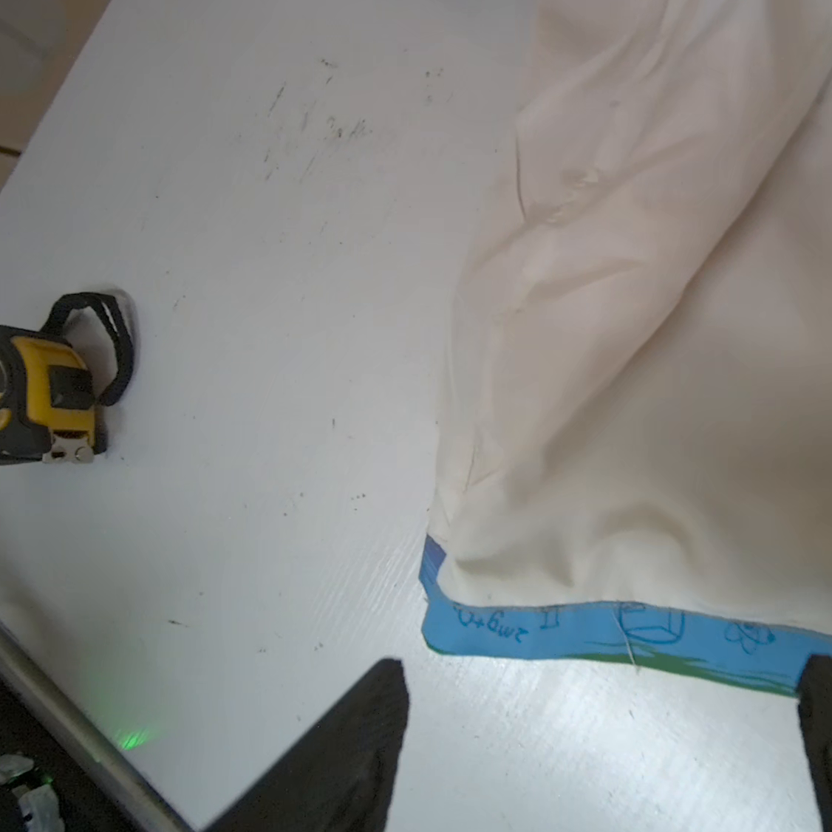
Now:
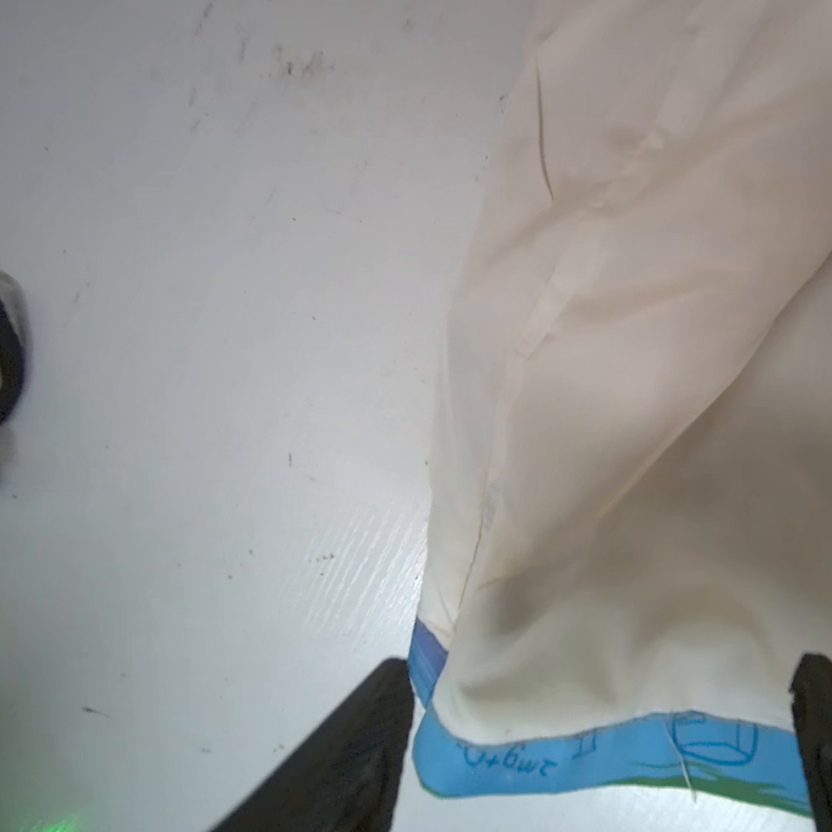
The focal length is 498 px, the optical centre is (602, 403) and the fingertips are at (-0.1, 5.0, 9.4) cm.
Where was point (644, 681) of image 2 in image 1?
[595, 571]
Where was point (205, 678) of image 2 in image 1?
[263, 594]
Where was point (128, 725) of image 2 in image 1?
[203, 634]
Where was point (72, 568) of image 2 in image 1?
[164, 512]
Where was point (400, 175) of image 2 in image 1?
[419, 209]
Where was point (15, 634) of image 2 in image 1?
[119, 564]
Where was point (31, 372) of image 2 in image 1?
[138, 364]
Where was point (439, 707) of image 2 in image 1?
[440, 582]
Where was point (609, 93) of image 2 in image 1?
[568, 148]
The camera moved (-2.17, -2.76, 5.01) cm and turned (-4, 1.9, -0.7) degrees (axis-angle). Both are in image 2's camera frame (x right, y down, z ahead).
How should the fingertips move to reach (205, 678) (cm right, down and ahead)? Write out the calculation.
In image 1: (263, 594)
Lens distortion: small
Corrected for the turn = (263, 594) rotated by (4, -1.9, 0.7) degrees = (245, 555)
Shift in y = 555 - 678 = -123 px
Pixels from centre = 555 - 403 = 152 px
Depth = (focal length * move down - pixels from centre * move ahead) / shift = (498 * (-2.76) - 152 * 5.01) / (-123) = (-1374.48 - 761.52) / (-123) = -2136 / (-123) = 17.4 cm
Right of the camera ~ -14.0 cm
Down from the camera ~ 9.1 cm
From the fingertips = (right, down, depth) - fingertips = (-14.0, 9.1, 17.4) - (-0.1, 5.0, 9.4) = (-13.9, 4.1, 8.0) cm
Between the fingers? no
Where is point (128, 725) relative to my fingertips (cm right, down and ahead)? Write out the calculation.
In image 1: (203, 634)
Lens distortion: small
Corrected for the turn = (203, 634) rotated by (4, -1.9, 0.7) degrees = (185, 594)
Shift in y = 594 - 725 = -131 px
Pixels from centre = 594 - 403 = 191 px
Depth = (focal length * move down - pixels from centre * move ahead) / shift = (498 * (-2.76) - 191 * 5.01) / (-131) = (-1374.48 - 956.91) / (-131) = -2331.39 / (-131) = 17.8 cm
Right of the camera ~ -17.1 cm
Down from the camera ~ 10.8 cm
From the fingertips = (right, down, depth) - fingertips = (-17.1, 10.8, 17.8) - (-0.1, 5.0, 9.4) = (-17.0, 5.8, 8.4) cm
Between the fingers? no
